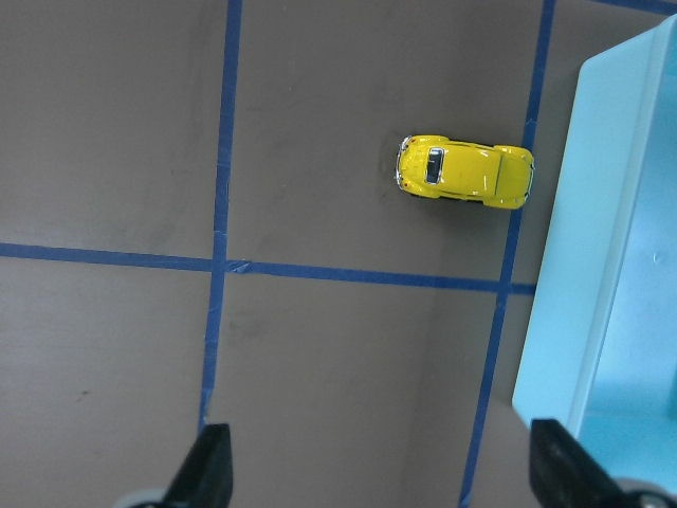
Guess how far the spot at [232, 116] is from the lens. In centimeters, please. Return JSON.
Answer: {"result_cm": 36}
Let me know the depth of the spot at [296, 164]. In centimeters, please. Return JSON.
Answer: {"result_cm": 38}
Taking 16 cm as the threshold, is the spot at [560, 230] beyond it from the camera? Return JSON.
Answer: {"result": true}
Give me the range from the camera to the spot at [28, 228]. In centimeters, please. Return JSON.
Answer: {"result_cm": 35}
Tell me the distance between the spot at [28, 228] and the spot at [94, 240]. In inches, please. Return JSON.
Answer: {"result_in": 2}
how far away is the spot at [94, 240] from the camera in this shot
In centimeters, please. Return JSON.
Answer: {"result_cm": 36}
